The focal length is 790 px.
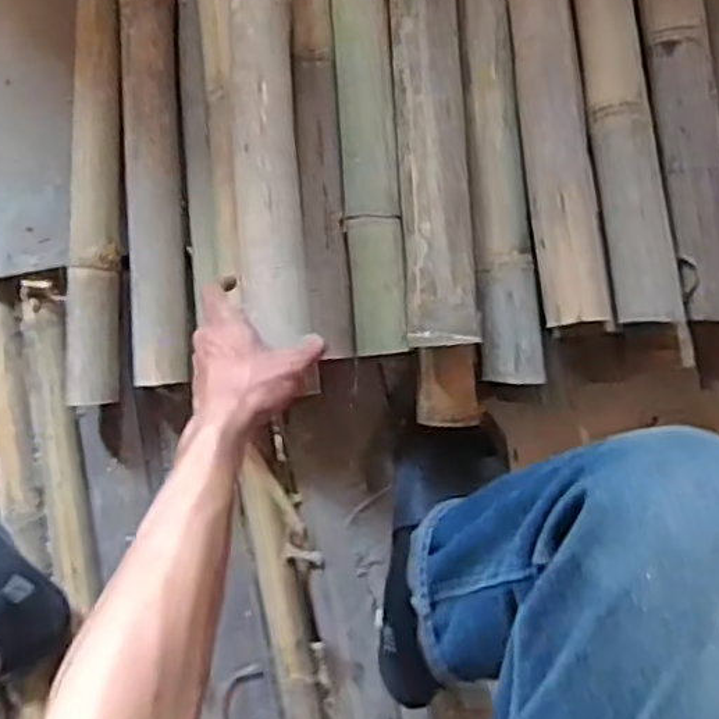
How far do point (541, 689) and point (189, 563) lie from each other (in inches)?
7.65

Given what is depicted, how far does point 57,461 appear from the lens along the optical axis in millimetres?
885

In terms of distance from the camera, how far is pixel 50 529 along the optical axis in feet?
2.94

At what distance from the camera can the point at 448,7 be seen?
0.74 metres

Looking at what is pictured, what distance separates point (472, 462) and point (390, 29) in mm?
464

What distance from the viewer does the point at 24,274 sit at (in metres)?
0.86

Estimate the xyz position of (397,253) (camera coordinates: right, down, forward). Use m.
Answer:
(0.036, -0.113, 0.785)

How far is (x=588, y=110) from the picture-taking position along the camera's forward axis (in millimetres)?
796

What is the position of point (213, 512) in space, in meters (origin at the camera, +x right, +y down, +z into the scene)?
(-0.091, 0.085, 0.511)

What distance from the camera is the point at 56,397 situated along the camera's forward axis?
88.2 centimetres

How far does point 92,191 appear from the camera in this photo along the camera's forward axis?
32.71 inches

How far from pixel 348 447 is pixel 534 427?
213mm

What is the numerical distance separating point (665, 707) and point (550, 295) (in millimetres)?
442

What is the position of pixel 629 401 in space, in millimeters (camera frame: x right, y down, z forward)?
(316, 34, 985)

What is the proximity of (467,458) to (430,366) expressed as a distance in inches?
5.04

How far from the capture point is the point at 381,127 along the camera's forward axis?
778 millimetres

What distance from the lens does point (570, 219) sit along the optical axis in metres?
0.76
